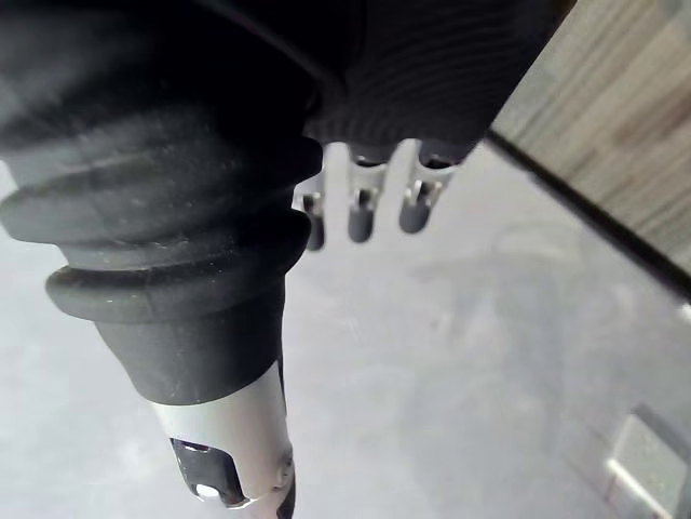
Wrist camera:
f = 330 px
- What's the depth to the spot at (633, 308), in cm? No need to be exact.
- 55 centimetres
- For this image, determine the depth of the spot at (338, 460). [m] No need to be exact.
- 0.34 metres
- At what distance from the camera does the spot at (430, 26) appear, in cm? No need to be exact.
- 6 centimetres
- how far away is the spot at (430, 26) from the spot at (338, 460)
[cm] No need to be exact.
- 36 centimetres
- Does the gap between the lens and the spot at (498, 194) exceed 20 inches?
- Yes
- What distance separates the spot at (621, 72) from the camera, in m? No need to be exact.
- 0.51 metres
